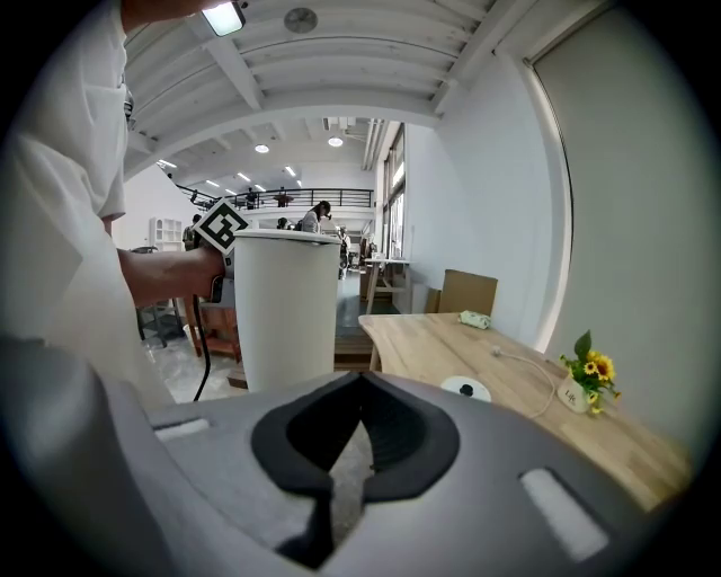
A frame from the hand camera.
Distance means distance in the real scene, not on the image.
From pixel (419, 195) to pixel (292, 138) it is 7.1m.
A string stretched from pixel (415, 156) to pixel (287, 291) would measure 3.1m.
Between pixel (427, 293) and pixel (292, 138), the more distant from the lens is pixel (292, 138).
